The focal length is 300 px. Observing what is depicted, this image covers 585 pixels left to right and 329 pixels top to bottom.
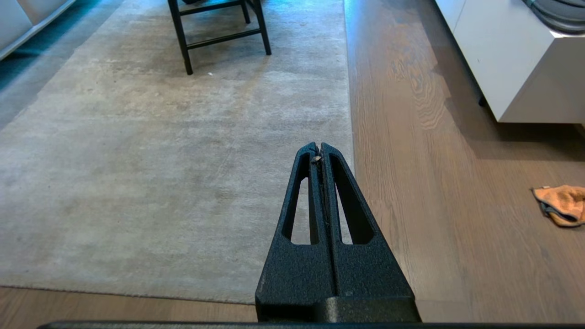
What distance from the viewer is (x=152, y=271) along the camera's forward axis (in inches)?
33.11

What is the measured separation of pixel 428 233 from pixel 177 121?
1.023 metres

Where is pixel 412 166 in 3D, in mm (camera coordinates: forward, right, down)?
(1020, 418, -17)

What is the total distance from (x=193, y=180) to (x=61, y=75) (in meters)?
1.065

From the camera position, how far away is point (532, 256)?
808 millimetres

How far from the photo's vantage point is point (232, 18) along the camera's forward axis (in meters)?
1.743

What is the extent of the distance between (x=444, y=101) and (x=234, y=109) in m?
0.881

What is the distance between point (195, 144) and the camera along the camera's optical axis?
3.696 feet

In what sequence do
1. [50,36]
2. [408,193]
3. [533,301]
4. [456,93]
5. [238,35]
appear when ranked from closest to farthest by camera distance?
[533,301] < [408,193] < [456,93] < [238,35] < [50,36]

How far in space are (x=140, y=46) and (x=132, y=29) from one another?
242mm

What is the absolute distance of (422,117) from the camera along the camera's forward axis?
1.168 meters

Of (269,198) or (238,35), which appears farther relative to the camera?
(238,35)

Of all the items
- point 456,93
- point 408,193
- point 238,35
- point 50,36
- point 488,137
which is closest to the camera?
point 408,193

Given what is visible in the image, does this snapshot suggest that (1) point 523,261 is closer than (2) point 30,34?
Yes

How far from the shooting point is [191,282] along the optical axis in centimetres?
81.6

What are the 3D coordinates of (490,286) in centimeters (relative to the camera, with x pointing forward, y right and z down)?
(76.9, 52.5, 30.4)

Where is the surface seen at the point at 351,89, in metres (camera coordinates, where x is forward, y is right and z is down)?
(1.288, 0.261, -0.360)

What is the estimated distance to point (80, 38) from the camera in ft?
5.559

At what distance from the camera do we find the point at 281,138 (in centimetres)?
112.2

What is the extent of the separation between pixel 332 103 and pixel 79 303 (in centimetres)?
108.2

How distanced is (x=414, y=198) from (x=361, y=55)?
2.744ft

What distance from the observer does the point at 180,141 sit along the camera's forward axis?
114.0cm

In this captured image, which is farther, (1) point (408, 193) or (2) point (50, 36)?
(2) point (50, 36)
